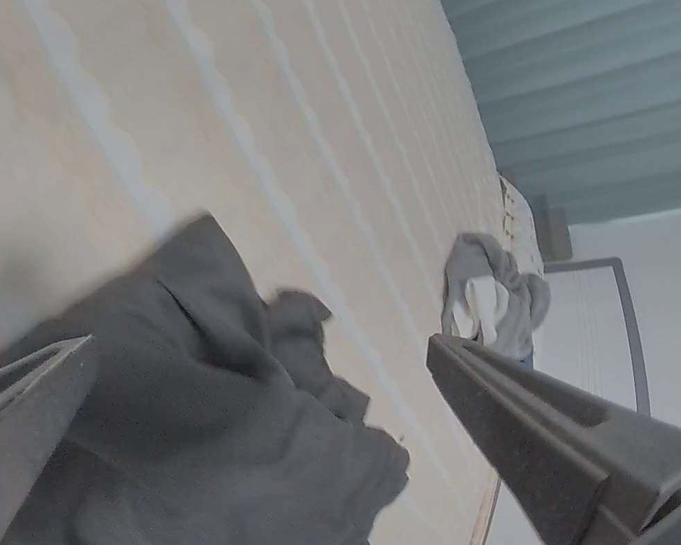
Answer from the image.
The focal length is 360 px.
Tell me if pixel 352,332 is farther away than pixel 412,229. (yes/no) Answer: No.
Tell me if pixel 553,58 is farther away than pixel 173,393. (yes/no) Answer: Yes.
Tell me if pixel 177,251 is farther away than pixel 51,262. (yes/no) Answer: Yes.
